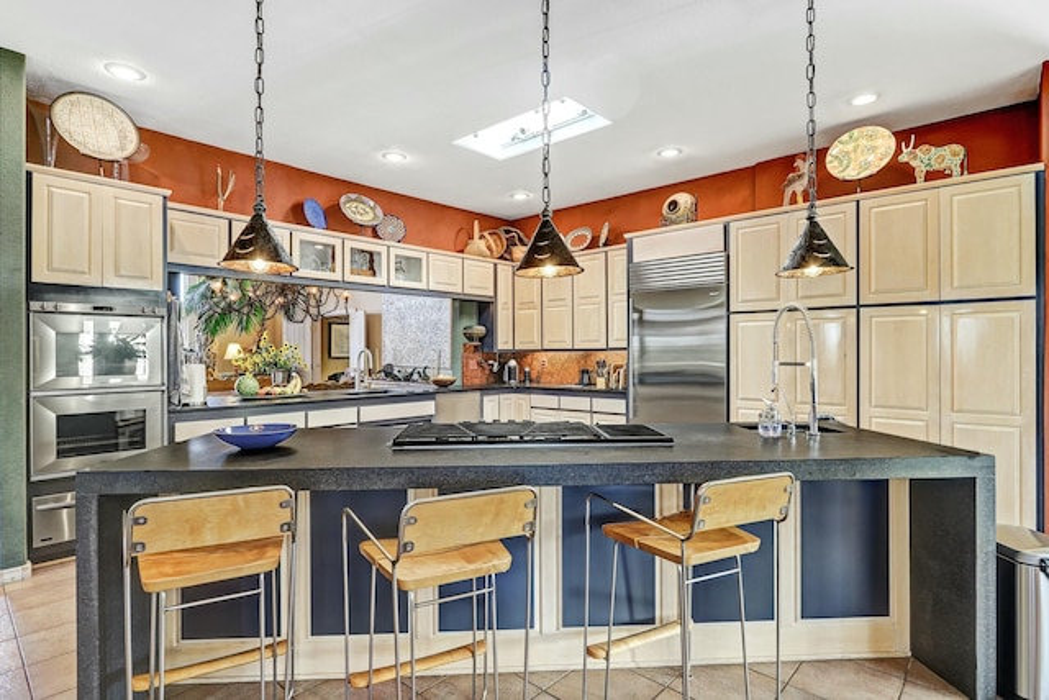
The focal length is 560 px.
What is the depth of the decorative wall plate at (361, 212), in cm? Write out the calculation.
Edge pixels: (340, 196), (379, 222)
Actual size ≈ 43.6 cm
Size in the image = sqrt((379 - 340)^2 + (222 - 196)^2) = 47 px
Depth = focal length * actual size / size in the image = 560 * 43.6 / 47 = 519.5 cm
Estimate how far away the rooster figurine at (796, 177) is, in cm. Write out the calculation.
Edge pixels: (796, 156), (795, 203)
Actual size ≈ 37.1 cm
Size in the image = sqrt((796 - 795)^2 + (203 - 156)^2) = 47 px
Depth = focal length * actual size / size in the image = 560 * 37.1 / 47 = 442.0 cm
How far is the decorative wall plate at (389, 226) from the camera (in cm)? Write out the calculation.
Edge pixels: (375, 228), (407, 228)
Actual size ≈ 31.0 cm
Size in the image = 407 - 375 = 32 px
Depth = focal length * actual size / size in the image = 560 * 31.0 / 32 = 542.5 cm
